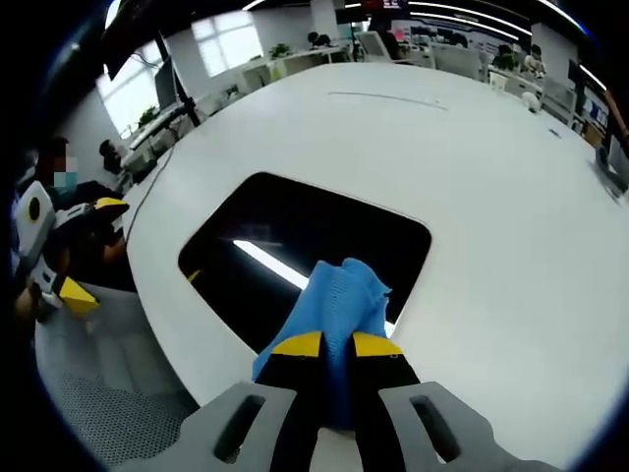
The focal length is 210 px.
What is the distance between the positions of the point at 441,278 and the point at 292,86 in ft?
2.53

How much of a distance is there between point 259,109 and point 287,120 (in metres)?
0.19

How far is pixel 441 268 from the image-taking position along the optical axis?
0.14 m

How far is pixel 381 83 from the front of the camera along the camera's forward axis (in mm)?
461

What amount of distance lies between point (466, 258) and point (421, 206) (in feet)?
0.21

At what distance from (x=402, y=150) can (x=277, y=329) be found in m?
0.24

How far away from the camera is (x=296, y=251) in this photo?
0.17 meters

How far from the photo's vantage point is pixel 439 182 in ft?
0.64

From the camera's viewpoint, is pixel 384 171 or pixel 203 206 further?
pixel 203 206

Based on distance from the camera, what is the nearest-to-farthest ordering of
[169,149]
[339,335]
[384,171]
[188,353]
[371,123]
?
[339,335], [188,353], [384,171], [371,123], [169,149]

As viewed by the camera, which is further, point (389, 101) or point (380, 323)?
point (389, 101)

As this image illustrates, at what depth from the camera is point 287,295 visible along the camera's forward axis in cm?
15.2

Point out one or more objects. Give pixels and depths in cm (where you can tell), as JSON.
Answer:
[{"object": "large white oval table", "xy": [492, 197], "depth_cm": 17.2}, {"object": "blue cleaning cloth", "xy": [339, 304], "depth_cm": 11.1}, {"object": "flat rectangular mirror", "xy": [295, 257]}]

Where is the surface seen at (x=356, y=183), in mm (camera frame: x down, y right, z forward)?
(-61, 32, 213)

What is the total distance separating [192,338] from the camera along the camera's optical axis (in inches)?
5.74

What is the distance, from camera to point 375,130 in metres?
0.28

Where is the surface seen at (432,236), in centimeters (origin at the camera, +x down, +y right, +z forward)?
(-0.4, 9.1, 16.1)

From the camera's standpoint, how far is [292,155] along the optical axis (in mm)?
271
